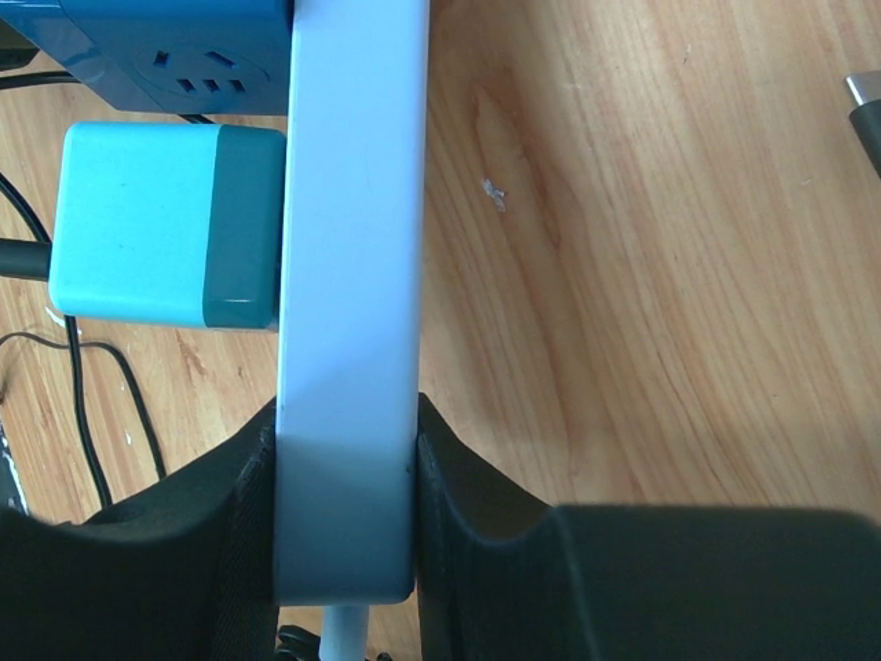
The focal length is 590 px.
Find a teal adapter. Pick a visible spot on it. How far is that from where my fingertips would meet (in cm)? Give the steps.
Where the fingertips would meet: at (353, 405), depth ≈ 14.9 cm
Teal adapter: at (165, 258), depth ≈ 11.3 cm
Forward = object depth - fingertip depth = 11.3 - 14.9 = -3.6 cm
Right of the fingertips ≈ -3.4 cm
Down from the fingertips ≈ -3.3 cm
Distance = √(forward² + right² + down²) = √((-3.6)² + (-3.4)² + (-3.3)²) = 6.0 cm
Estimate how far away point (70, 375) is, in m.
0.310
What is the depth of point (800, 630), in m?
0.030
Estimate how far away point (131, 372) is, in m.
0.277
